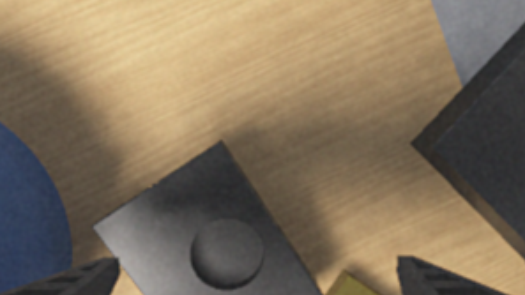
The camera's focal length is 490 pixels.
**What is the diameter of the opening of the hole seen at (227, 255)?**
around 1 in

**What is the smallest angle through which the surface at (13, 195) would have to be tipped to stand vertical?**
around 1°

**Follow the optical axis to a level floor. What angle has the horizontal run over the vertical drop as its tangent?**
around 4°

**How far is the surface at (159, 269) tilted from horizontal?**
around 0°

